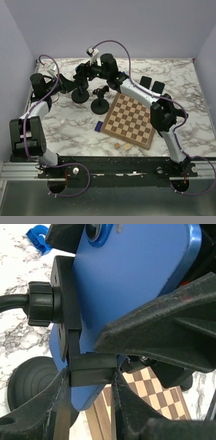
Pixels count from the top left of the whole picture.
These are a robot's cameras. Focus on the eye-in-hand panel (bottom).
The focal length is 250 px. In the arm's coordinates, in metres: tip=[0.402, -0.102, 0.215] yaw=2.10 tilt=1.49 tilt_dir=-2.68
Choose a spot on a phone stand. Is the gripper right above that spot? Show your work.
Phone stand: pixel (41, 303)
Where the gripper would land: (92, 375)
Gap right in the picture: about -0.038 m
Gap up in the picture: about 0.037 m
Picture right, in the arm's axes = (cos(yaw), sin(yaw)) = (cos(2.10), sin(2.10)) = (-0.505, 0.863)
Picture up, in the arm's axes = (-sin(yaw), cos(yaw)) = (-0.863, -0.505)
Move = gap right * picture right + gap up * picture up = -0.038 * (-0.505, 0.863) + 0.037 * (-0.863, -0.505) = (-0.013, -0.051) m
Goal = tip + move = (0.402, -0.102) + (-0.013, -0.051) = (0.389, -0.153) m
Distance to move = sqrt((-0.013)^2 + (-0.051)^2) = 0.053 m
Lined up (within 0.02 m)? 0.053 >= 0.02, so no
